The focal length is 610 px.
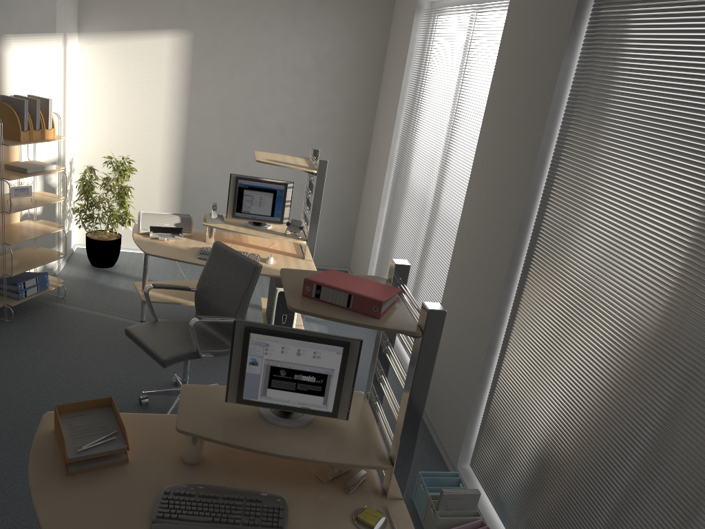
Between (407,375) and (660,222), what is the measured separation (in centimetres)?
116

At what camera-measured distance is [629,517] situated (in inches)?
94.9

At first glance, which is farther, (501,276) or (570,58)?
(501,276)

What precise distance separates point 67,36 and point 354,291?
453 cm

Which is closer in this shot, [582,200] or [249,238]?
[582,200]

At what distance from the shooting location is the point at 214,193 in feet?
21.5

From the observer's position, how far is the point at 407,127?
564 cm

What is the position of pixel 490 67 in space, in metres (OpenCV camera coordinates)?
(0.97, -1.39, 4.30)

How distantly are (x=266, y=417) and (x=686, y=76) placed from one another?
6.98 ft

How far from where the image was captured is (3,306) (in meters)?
4.97

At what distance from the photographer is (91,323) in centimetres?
494

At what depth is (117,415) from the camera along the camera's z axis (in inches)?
98.8

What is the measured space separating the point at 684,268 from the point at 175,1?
17.3ft

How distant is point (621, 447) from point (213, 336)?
2528 mm

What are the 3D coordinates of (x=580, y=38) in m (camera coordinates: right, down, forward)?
(1.13, -1.12, 3.03)

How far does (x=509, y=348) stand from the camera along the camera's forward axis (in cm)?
346

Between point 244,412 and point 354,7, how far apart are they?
485 centimetres

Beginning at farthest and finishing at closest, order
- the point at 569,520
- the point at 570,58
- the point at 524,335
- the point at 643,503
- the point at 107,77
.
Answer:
the point at 107,77 → the point at 524,335 → the point at 570,58 → the point at 569,520 → the point at 643,503

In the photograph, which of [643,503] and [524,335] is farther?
[524,335]

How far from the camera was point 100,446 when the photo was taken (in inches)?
92.6

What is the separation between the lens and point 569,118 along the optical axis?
308 cm

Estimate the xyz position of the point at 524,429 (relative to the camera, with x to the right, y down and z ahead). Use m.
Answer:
(0.91, 0.87, 3.23)

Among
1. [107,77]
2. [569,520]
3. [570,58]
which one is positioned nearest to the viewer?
[569,520]
